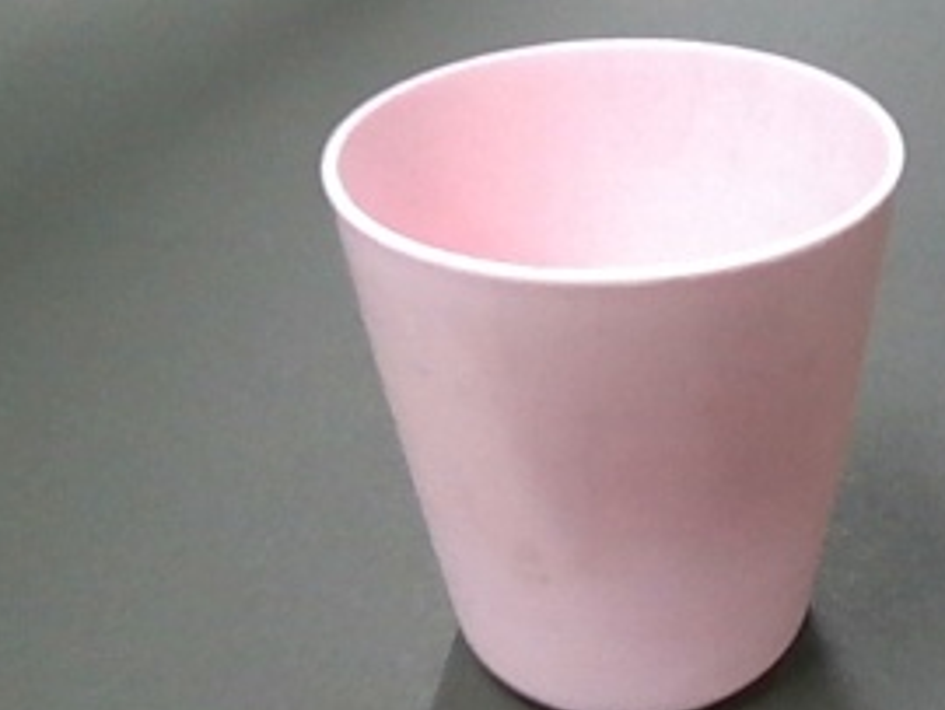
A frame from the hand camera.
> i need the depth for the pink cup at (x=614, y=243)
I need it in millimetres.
Approximately 225 millimetres
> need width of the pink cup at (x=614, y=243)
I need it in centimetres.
Approximately 6.5 centimetres
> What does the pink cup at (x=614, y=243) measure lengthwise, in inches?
Approximately 3.9 inches
